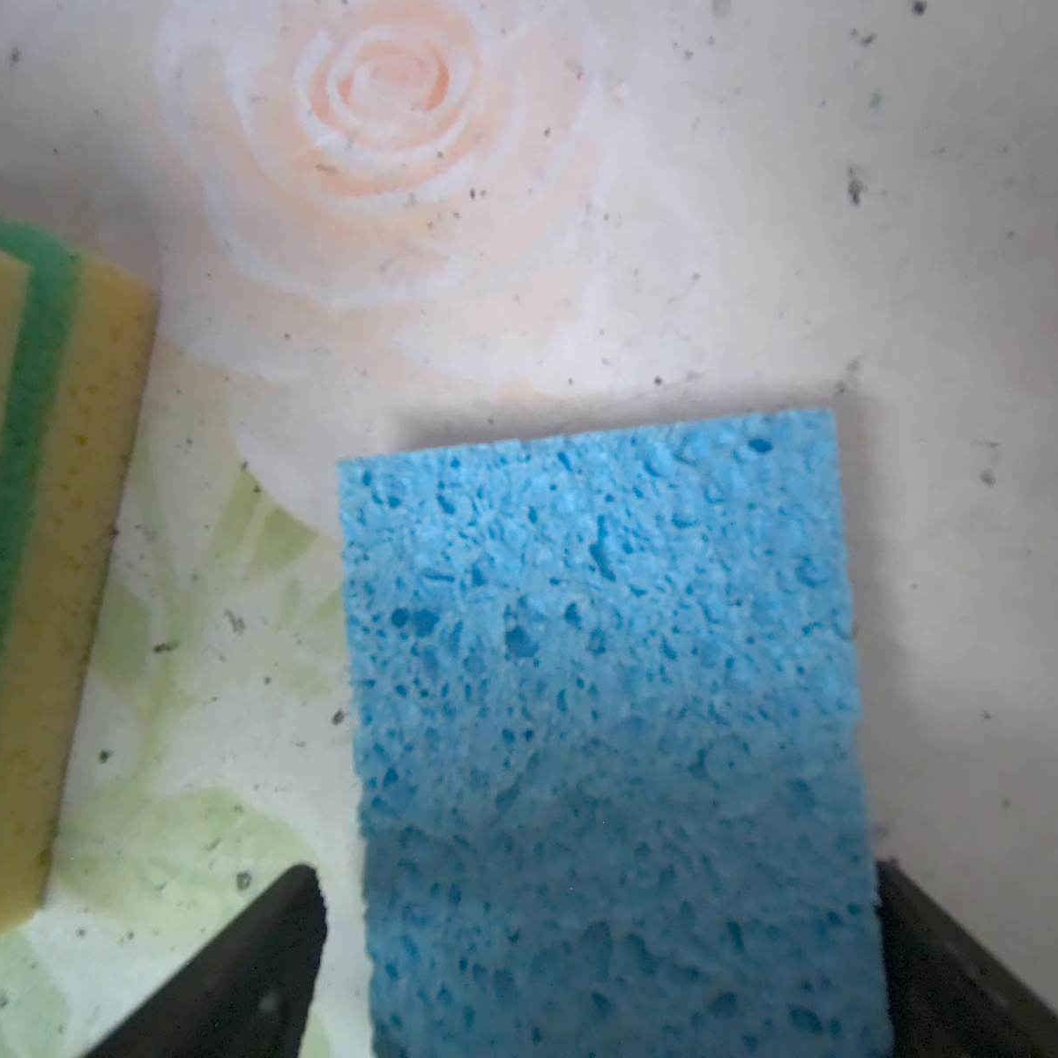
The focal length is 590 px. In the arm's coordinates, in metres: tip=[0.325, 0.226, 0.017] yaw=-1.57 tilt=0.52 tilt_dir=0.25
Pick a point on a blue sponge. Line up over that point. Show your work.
Blue sponge: at (617, 883)
Spot straight below the gripper: (579, 900)
Offset right in the image ~ 0.007 m
Offset up in the image ~ 0.008 m
Image right, in the arm's axes = (cos(yaw), sin(yaw)) = (cos(-1.57), sin(-1.57)) = (0.001, -1.000)
Image up, in the arm's axes = (-sin(yaw), cos(yaw)) = (1.000, 0.001)
Move = offset right * image right + offset up * image up = 0.007 * (0.001, -1.000) + 0.008 * (1.000, 0.001) = (0.008, -0.007) m
Target = tip + move = (0.325, 0.226) + (0.008, -0.007) = (0.333, 0.219) m
Length of the move = sqrt(0.008**2 + (-0.007)**2) = 0.011 m
Lined up before moving (within 0.02 m)? 0.011 < 0.02, so yes
